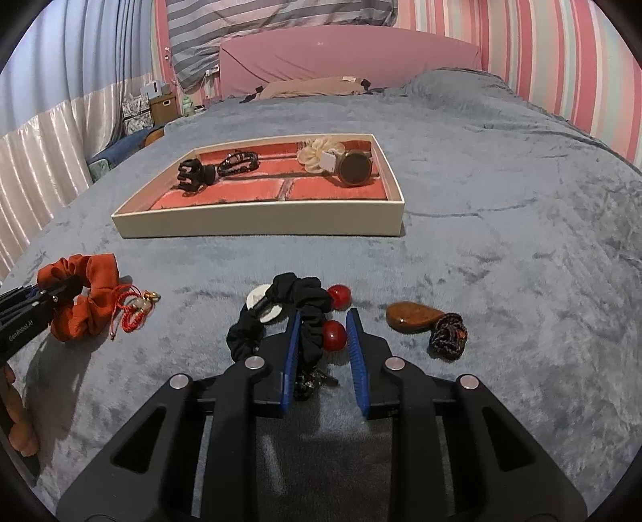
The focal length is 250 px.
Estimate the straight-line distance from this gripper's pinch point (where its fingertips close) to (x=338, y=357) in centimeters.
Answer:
2.3

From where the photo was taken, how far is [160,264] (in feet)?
0.655

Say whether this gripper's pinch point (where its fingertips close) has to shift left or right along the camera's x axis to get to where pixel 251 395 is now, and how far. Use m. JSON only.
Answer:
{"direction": "left", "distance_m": 0.021}

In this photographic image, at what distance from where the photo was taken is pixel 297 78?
1.429 meters

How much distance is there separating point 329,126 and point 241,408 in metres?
0.611

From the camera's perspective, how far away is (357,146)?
383 mm

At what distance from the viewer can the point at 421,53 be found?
120.7cm

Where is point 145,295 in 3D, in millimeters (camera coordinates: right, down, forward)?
(-143, 32, 163)

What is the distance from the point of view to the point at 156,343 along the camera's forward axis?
0.447 feet

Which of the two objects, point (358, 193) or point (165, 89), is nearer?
point (358, 193)

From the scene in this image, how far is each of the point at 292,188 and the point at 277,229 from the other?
97 mm

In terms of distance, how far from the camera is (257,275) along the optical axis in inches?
7.26

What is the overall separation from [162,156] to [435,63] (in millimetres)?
1795

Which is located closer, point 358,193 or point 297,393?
point 297,393

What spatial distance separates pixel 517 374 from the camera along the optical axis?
0.348 feet

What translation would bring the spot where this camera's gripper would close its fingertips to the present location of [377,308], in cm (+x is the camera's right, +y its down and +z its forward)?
(3.6, -0.1, 2.9)

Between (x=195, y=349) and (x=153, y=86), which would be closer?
(x=195, y=349)

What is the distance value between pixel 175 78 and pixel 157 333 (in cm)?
235.2

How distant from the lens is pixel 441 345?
124mm

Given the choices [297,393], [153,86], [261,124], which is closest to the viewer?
[297,393]

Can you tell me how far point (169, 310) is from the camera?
0.159m

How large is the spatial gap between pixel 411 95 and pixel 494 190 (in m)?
1.239

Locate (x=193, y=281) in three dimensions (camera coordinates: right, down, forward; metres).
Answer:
(-0.103, 0.021, 0.182)

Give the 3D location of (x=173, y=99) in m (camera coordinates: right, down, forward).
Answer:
(-1.294, -1.362, 1.564)

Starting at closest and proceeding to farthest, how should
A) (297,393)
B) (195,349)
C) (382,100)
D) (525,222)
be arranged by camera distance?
1. (297,393)
2. (195,349)
3. (525,222)
4. (382,100)

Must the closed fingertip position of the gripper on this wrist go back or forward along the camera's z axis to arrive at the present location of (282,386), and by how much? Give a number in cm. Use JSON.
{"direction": "back", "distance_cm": 6.3}

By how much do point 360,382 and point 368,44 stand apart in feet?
6.345
